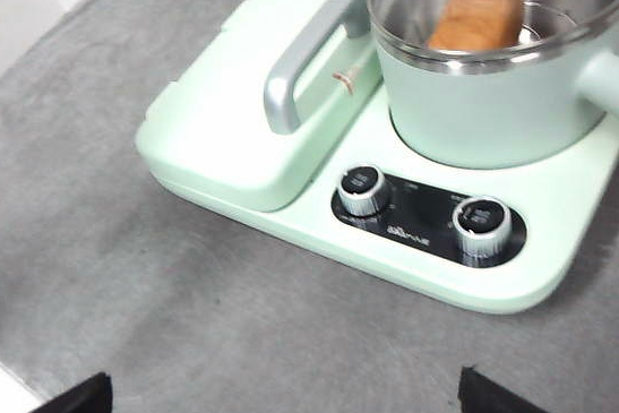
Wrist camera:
<question>Is the potato near x=476, y=20 left or right of the gripper, and by how much (cm)? Answer in JSON. Use signs: + is right.</question>
<answer>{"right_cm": 11.4}</answer>
<question>What's the camera depth reading for the potato near x=476, y=20 (cm)? Answer in JSON.</question>
<answer>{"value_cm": 30.7}</answer>
